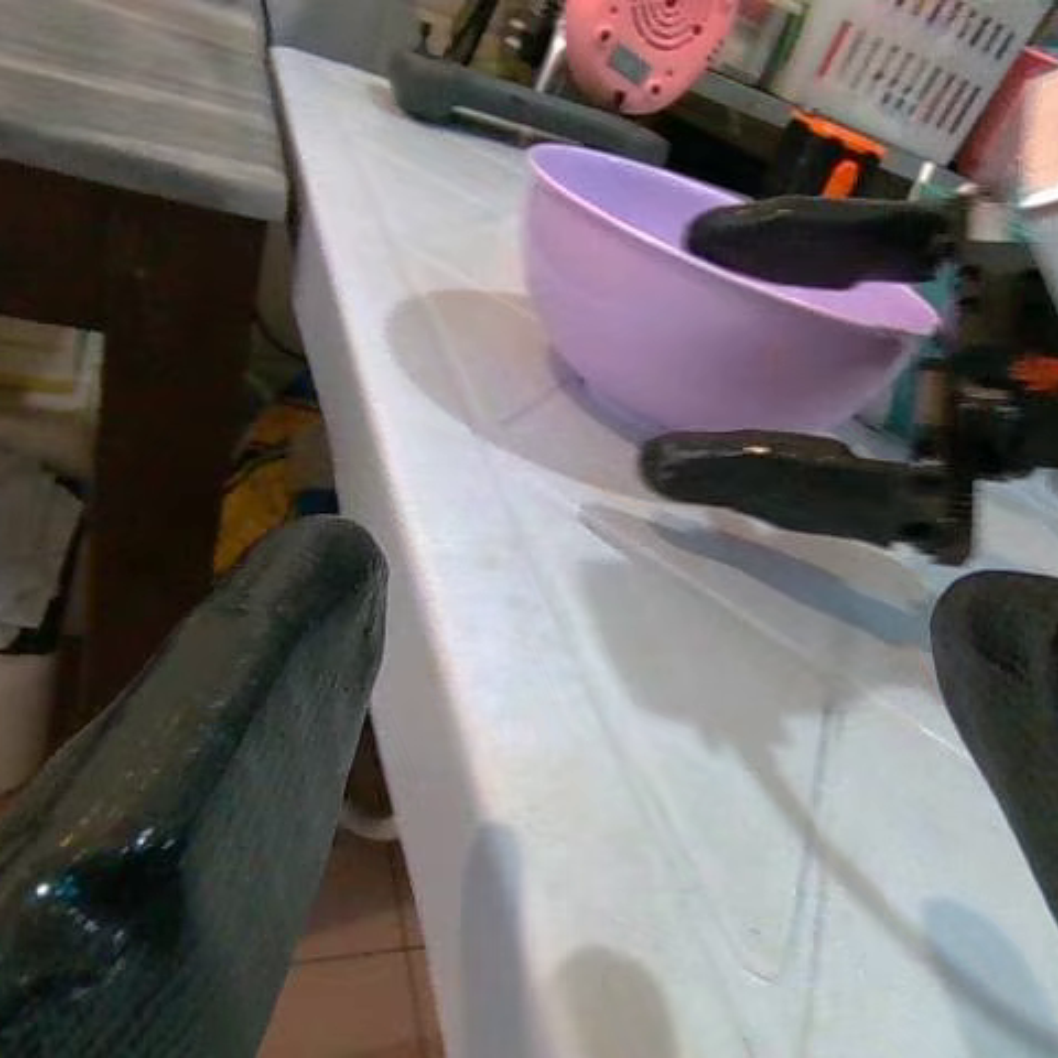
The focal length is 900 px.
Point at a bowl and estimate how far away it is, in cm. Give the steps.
Position in the image: (686, 342)
Edges: (525, 231), (875, 393)
Apparent size = sqrt((875 - 525)^2 + (393 - 231)^2) = 386 px
True size: about 11.9 cm
Distance = focal length * true size / apparent size = 900 * 11.9 / 386 = 27.7 cm
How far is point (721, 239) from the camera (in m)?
0.274
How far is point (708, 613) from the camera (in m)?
0.232
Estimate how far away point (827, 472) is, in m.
0.228
